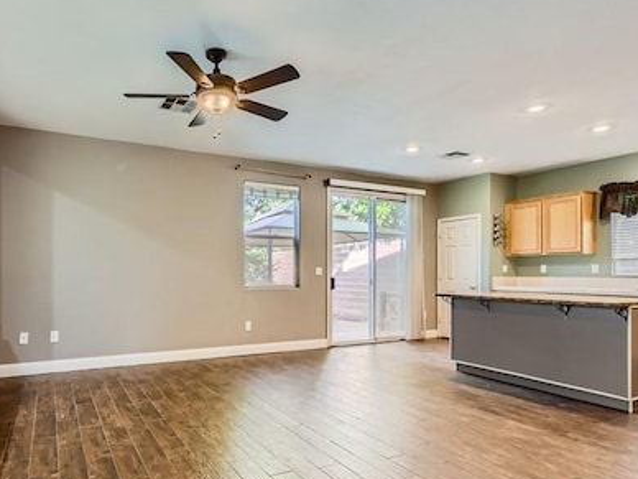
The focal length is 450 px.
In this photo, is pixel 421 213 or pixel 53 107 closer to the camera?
pixel 53 107

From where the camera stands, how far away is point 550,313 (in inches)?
165

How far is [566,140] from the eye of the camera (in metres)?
5.59

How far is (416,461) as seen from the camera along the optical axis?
2.65m

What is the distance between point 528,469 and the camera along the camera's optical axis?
8.54ft

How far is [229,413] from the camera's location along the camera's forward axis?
335 cm

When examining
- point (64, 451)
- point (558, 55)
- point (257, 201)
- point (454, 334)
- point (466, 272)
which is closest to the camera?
point (64, 451)

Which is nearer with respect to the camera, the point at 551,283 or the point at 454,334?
the point at 454,334

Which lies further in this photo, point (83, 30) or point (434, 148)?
point (434, 148)

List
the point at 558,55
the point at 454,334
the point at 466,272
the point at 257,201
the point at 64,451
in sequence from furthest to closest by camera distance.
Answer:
the point at 466,272 → the point at 257,201 → the point at 454,334 → the point at 558,55 → the point at 64,451

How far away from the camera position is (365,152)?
5.87 m

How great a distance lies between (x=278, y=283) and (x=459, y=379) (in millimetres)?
2629

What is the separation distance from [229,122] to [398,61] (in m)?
1.82

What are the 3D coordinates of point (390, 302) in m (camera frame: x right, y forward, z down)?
(1.11, 7.40, 1.03)

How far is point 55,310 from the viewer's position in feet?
14.7

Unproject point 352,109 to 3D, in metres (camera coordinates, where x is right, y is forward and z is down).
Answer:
(0.28, 4.34, -1.19)

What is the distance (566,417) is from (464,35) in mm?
2857

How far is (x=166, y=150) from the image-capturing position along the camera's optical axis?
535cm

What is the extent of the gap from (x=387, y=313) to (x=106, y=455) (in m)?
5.38

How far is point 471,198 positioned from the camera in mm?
7481

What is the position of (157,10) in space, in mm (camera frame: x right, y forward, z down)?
(-952, 2606, -1317)

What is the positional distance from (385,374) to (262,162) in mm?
3174

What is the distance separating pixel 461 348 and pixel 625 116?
8.82ft
